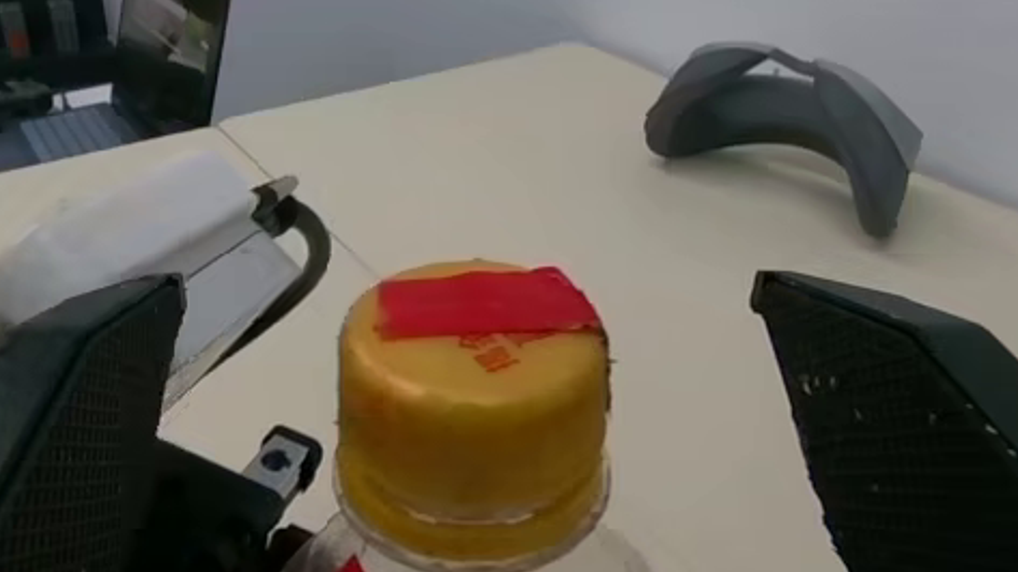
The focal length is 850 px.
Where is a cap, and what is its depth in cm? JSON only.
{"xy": [470, 461], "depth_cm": 7.6}
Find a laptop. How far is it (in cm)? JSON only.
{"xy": [173, 16], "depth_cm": 90.7}
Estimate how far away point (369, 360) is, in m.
0.08
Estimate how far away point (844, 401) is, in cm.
8.4
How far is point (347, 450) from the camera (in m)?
0.09
